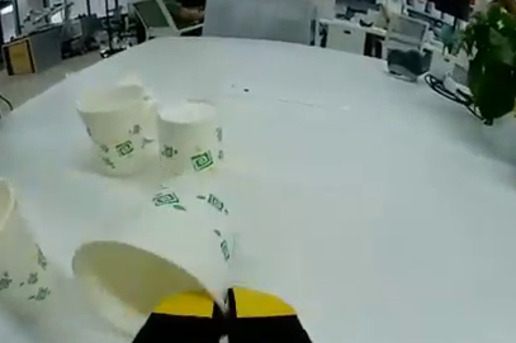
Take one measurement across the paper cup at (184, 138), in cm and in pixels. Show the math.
Real span ~ 5.4 cm
Opposite edges: (159, 141), (222, 134)
Apparent span = sqrt((222 - 159)**2 + (141 - 134)**2) = 63 px
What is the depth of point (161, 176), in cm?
28.4
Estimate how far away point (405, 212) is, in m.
0.230
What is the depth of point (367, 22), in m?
2.544
